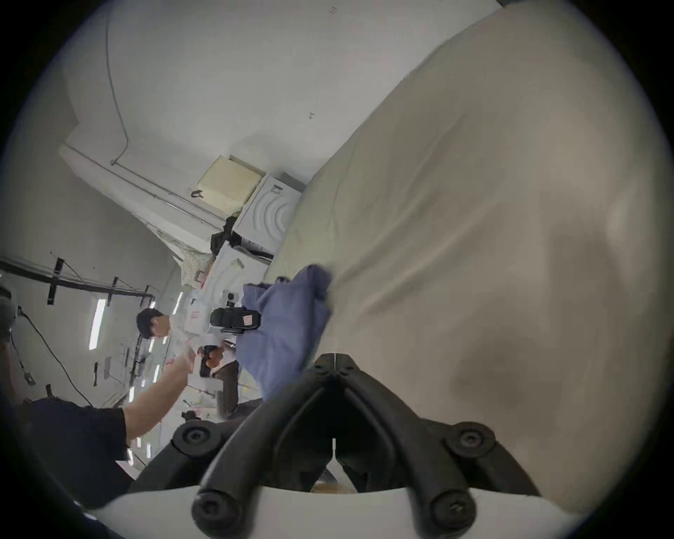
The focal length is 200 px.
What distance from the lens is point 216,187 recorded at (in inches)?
51.26

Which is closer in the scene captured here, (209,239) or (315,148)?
(315,148)

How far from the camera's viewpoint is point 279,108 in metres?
0.94

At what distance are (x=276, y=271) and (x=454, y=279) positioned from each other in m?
0.72

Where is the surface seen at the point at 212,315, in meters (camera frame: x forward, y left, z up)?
(0.338, 0.245, -0.091)

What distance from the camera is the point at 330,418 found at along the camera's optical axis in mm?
73

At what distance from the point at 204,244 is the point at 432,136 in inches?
91.77

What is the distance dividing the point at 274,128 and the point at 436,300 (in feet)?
4.86

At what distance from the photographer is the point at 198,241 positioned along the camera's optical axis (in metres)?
1.88

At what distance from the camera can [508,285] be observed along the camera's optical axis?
0.08 metres

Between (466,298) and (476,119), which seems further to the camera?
(476,119)

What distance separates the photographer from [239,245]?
4.249 feet

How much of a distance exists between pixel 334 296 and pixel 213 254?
138.9cm

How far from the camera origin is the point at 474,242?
0.351ft

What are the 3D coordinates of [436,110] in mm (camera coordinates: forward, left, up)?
(210, -148, 238)

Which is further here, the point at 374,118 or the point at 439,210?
the point at 374,118

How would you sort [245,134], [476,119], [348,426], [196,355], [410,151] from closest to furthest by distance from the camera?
[348,426] < [476,119] < [410,151] < [196,355] < [245,134]

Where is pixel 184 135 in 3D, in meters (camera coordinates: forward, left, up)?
(1.233, 1.455, 1.275)

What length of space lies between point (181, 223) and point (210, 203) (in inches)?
25.98

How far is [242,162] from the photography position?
1.50 m

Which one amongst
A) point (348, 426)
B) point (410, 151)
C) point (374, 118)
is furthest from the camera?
point (374, 118)

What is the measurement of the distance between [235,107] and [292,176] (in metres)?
0.75

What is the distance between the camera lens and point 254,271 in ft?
4.04
